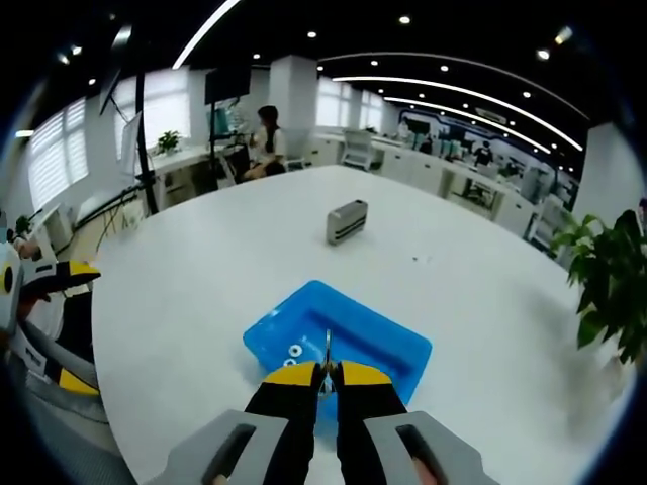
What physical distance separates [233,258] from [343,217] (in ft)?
0.741

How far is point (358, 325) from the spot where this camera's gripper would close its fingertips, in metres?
0.132

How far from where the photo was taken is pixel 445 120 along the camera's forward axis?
4.086 m

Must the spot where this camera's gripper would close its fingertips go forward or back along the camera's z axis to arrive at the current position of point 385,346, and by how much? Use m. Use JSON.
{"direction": "forward", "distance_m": 0.111}

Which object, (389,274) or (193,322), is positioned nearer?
(193,322)

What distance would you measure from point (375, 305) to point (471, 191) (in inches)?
197.16

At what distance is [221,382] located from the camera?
0.635 feet

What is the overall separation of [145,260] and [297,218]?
15.20 inches

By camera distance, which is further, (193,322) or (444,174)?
(444,174)

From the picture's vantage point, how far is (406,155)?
225.3 cm

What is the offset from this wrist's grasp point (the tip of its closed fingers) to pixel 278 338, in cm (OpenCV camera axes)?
(-6.2, 3.7, 11.8)

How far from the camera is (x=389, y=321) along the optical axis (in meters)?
0.224

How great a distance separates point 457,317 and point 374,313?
17.6 cm

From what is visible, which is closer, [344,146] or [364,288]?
[364,288]

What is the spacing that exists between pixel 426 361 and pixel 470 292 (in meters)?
0.246

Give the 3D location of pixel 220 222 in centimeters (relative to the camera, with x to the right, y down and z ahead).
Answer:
(-26.4, -8.9, 48.7)

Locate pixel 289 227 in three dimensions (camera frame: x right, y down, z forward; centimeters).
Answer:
(-8.4, -7.0, 48.4)

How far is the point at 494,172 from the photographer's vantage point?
3.094m

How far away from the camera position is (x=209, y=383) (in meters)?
0.189

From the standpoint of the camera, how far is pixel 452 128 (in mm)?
3872

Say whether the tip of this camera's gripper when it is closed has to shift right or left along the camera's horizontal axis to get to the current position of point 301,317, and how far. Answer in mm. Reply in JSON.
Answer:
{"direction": "left", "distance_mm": 36}

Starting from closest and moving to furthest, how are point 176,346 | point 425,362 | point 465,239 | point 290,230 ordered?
point 425,362 < point 176,346 < point 290,230 < point 465,239

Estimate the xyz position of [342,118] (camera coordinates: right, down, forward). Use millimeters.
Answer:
(442, -3802, 4928)

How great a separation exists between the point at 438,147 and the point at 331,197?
5.199 m

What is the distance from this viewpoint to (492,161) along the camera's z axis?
3.446 meters

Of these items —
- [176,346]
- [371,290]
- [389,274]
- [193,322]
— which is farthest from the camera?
[389,274]

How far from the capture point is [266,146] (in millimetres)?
1922
